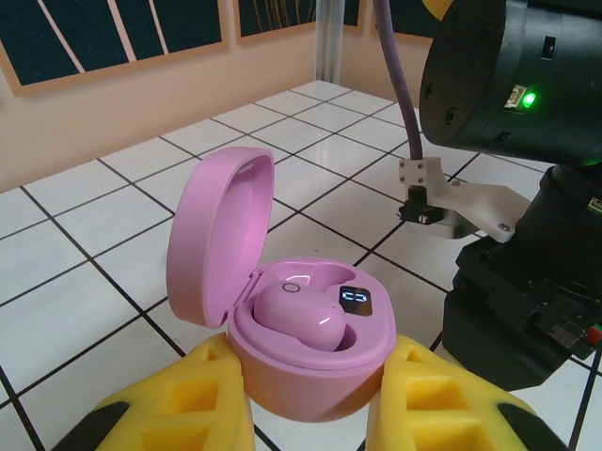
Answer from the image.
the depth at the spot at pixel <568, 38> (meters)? about 0.108 m
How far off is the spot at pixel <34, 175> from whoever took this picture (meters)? about 0.488 m
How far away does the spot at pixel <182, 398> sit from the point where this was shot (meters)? about 0.070 m
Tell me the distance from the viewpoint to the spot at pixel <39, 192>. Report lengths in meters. about 0.460 m
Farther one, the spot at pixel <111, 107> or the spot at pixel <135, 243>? the spot at pixel <111, 107>
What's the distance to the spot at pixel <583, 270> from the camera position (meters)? about 0.164 m
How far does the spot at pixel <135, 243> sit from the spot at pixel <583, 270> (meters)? about 0.373 m
